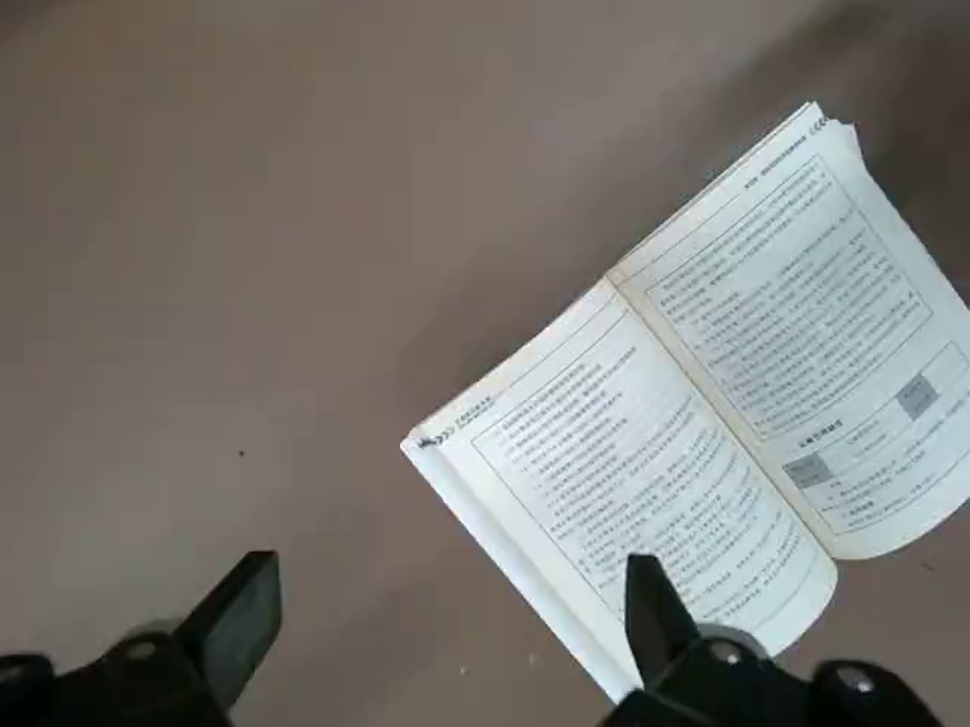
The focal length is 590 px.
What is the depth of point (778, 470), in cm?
35.7
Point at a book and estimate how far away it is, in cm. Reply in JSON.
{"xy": [743, 412], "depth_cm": 35.2}
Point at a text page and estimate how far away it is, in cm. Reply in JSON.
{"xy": [790, 288], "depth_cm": 33.8}
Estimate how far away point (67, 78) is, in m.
0.335
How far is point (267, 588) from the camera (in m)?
0.134
